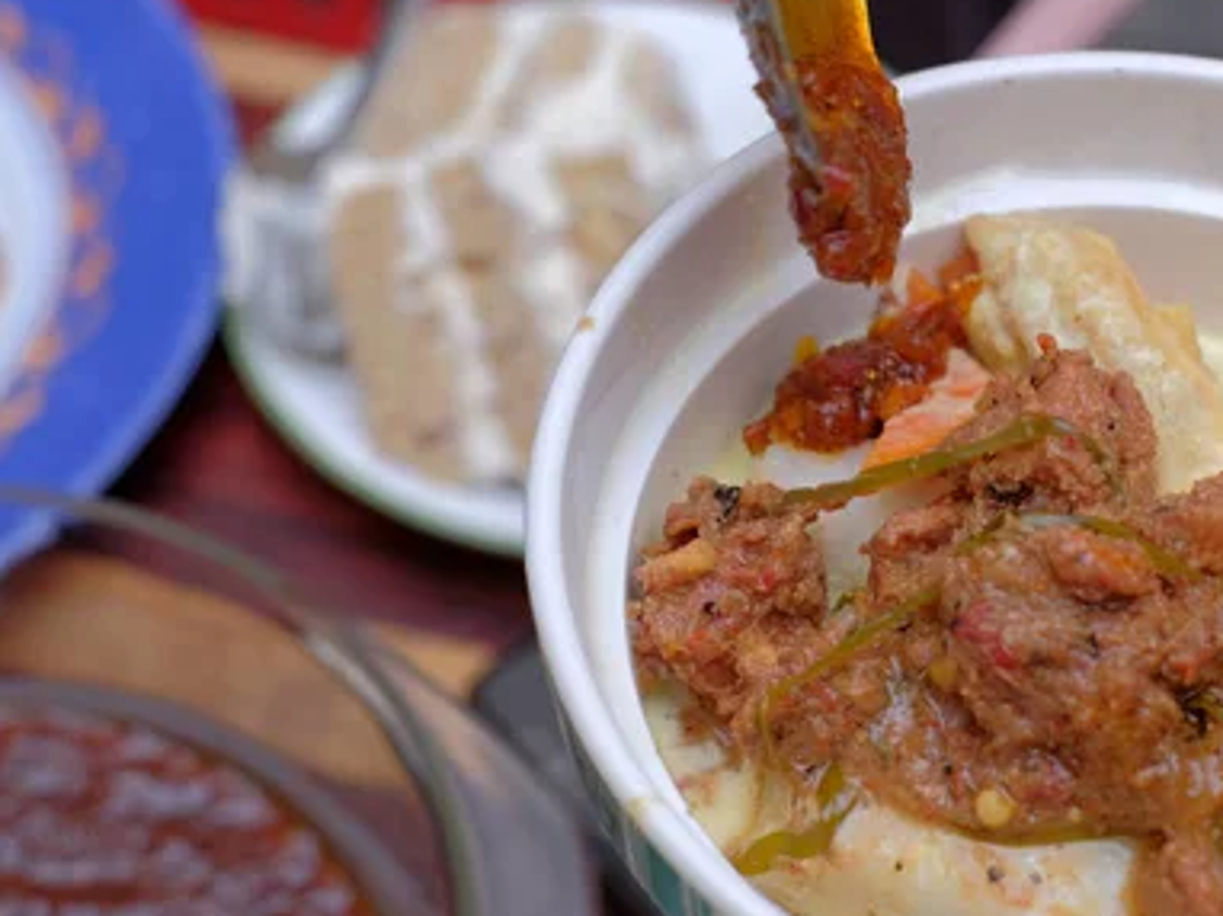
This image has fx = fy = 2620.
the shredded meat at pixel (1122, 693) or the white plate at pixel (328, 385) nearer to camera shredded meat
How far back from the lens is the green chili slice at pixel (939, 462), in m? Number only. 0.331
